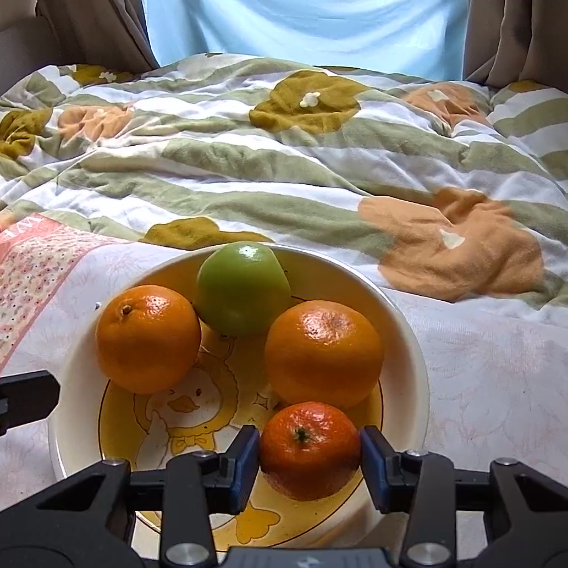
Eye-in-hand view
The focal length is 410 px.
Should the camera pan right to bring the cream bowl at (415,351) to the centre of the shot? Yes
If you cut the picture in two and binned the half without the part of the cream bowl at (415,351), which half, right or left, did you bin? Left
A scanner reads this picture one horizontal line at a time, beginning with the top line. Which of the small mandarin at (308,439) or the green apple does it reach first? The green apple
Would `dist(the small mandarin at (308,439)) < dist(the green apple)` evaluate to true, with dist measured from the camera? Yes
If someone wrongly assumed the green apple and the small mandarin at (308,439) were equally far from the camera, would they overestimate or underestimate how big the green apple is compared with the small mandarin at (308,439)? Underestimate
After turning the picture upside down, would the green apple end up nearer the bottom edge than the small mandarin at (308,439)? Yes
